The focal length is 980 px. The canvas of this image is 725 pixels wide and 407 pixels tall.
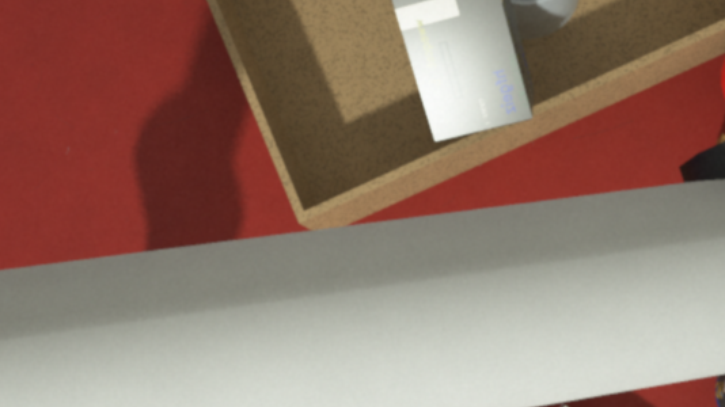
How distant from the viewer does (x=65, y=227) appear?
80.0cm

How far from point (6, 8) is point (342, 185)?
1.091 feet

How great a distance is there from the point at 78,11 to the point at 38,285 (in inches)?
25.89

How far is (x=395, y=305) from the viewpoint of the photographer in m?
0.22

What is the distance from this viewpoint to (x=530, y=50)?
75.2cm

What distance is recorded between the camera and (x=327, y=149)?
76.8 centimetres

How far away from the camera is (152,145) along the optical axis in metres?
0.80

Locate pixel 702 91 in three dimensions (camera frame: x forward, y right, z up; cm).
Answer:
(72.6, 25.9, 8.5)

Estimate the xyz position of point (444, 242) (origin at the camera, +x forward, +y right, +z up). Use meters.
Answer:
(0.227, 0.019, -0.009)

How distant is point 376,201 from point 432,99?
105 millimetres

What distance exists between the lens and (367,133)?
30.10 inches

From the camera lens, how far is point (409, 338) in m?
0.22

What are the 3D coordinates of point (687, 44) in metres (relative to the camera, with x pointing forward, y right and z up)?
(0.659, 0.225, 0.110)

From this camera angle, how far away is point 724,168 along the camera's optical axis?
0.821 ft

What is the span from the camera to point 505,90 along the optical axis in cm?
64.0
